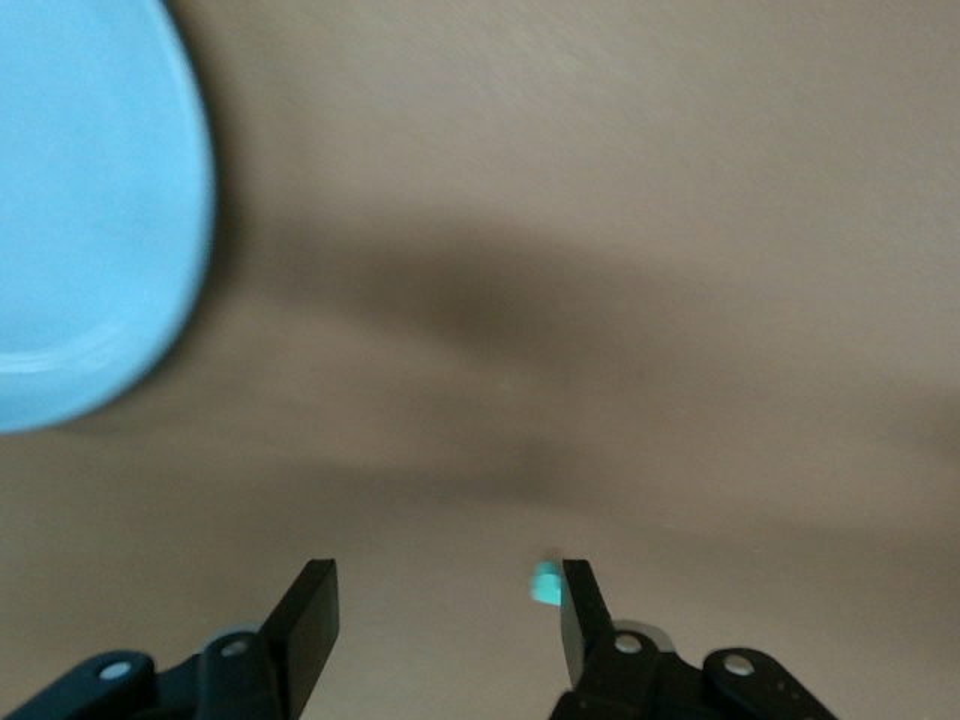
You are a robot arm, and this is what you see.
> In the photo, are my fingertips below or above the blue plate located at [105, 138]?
below
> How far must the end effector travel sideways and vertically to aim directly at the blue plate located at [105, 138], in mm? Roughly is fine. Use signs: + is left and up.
[116, 135]
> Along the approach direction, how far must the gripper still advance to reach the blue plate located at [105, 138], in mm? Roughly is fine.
40
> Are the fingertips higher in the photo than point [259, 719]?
yes
